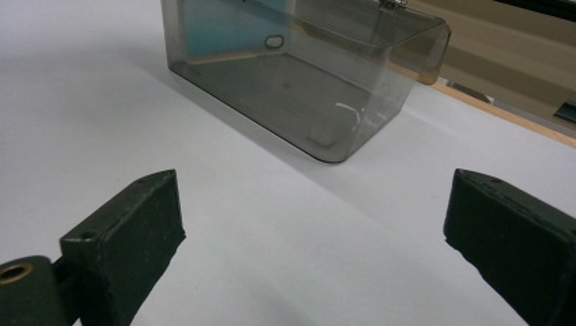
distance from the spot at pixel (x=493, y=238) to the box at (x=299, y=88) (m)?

It's about 0.170m.

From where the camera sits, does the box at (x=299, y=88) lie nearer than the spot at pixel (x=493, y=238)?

no

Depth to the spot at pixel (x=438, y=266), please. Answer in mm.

Maybe 183mm.

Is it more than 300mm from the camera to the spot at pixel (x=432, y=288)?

no

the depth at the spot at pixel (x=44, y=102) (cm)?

The camera is 24.0cm from the spot at pixel (x=44, y=102).

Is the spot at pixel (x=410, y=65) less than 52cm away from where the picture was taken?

yes

